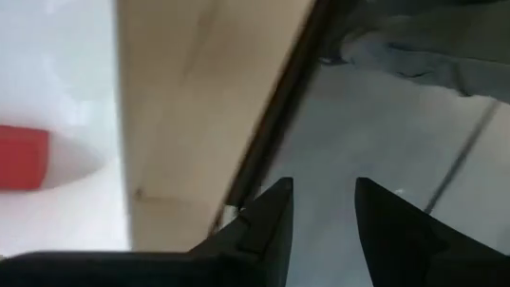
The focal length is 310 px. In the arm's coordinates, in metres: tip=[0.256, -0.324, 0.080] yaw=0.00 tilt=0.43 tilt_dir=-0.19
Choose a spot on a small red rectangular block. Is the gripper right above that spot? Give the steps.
Small red rectangular block: at (21, 143)
Where the gripper would land: (256, 113)
Gap right in the picture ≈ -0.110 m
Gap up in the picture ≈ 0.008 m (measured parallel to the ground, though from here the point appears below the landing spot)
Picture right, in the arm's axes = (cos(yaw), sin(yaw)) = (cos(0.00), sin(0.00)) = (1.000, 0.000)
Picture up, in the arm's axes = (-sin(yaw), cos(yaw)) = (0.000, 1.000)
Move = gap right * picture right + gap up * picture up = -0.110 * (1.000, 0.000) + 0.008 * (0.000, 1.000) = (-0.110, 0.008) m
New position = tip + move = (0.256, -0.324) + (-0.110, 0.008) = (0.146, -0.316) m
Distance to move = sqrt((-0.110)^2 + 0.008^2) = 0.110 m
Lined up (within 0.02 m)? 0.110 >= 0.02, so no
